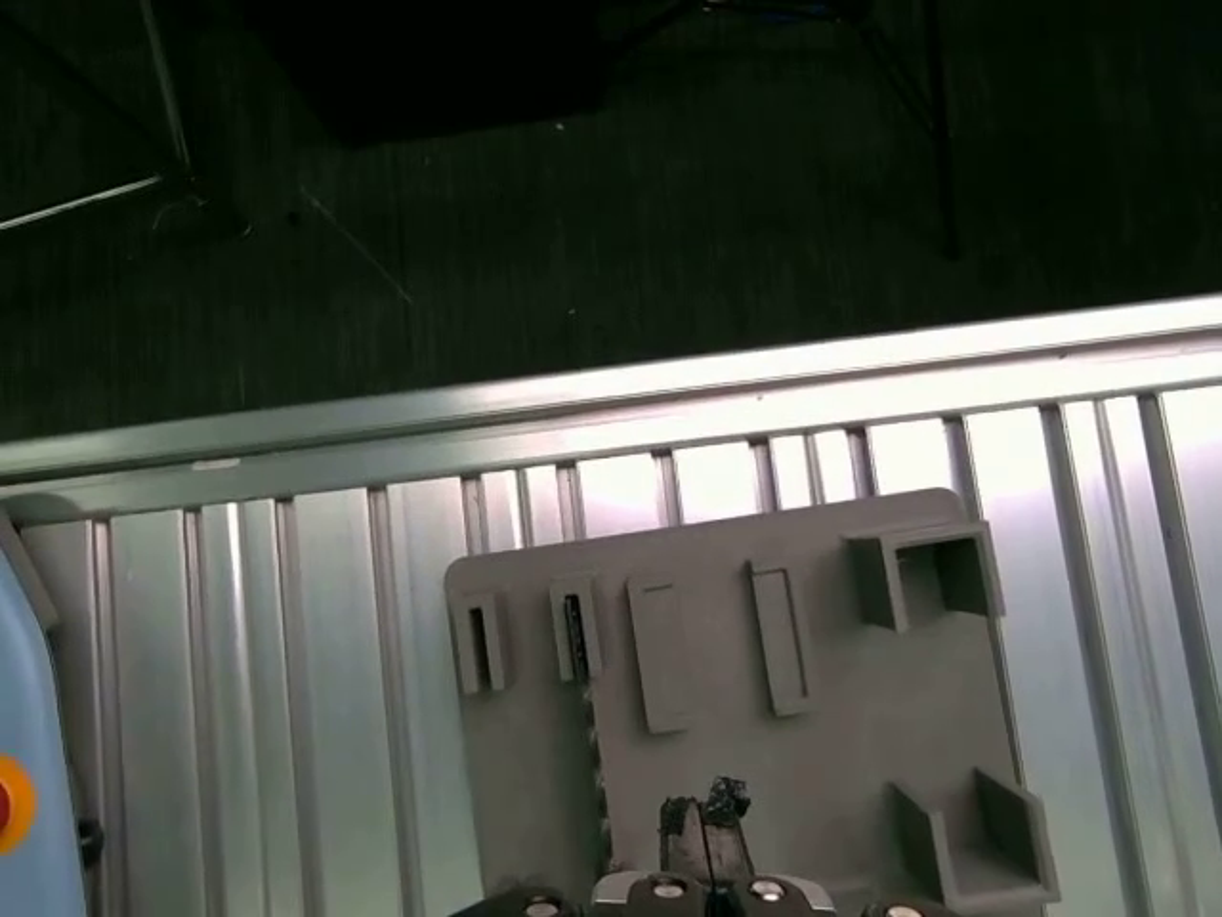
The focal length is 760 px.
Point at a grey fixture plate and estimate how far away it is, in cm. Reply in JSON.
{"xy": [804, 654], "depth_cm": 28.2}
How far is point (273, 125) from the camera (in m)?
1.142
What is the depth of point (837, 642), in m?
0.293
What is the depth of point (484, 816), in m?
0.291
